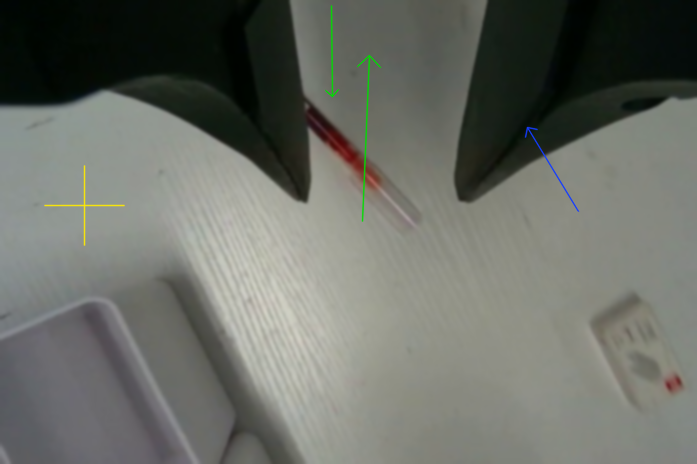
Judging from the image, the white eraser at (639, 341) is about 58mm long.
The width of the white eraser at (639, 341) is 33mm.
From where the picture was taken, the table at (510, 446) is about 275mm away.
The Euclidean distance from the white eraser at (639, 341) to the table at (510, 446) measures 92mm.
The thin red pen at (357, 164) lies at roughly 259mm from the camera.
